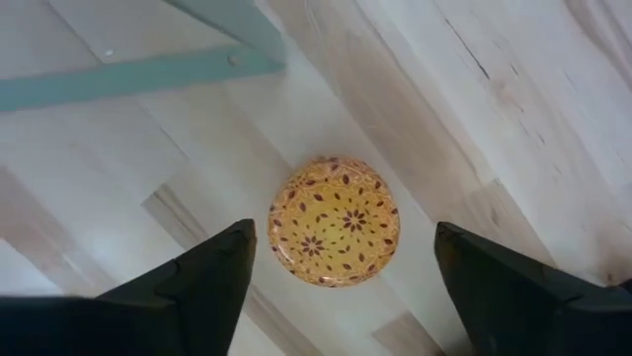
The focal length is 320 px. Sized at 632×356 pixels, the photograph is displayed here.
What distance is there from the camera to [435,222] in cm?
18.9

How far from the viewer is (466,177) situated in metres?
0.181

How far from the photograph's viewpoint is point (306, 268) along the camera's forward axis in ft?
0.506

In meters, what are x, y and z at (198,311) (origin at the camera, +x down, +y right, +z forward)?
(0.028, -0.025, 0.067)

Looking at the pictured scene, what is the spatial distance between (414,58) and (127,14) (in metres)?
0.152

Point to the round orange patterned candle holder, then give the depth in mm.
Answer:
[335,222], 147 mm

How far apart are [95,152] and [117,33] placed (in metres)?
0.070

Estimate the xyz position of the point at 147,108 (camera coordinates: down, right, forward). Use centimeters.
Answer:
(-4.0, -9.5, 18.0)

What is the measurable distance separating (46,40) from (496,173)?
0.848 ft

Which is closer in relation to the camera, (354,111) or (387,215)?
(387,215)

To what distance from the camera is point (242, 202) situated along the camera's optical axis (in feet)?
0.630

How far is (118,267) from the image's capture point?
21.0 cm

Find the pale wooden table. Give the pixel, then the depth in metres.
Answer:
(513, 110), 0.169 metres

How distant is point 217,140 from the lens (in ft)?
0.599

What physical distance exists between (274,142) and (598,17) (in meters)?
0.174

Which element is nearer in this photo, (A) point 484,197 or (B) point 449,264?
(B) point 449,264

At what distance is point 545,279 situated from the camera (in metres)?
0.067

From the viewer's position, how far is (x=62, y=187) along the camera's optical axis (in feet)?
0.643

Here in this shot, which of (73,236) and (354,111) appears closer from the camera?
(354,111)
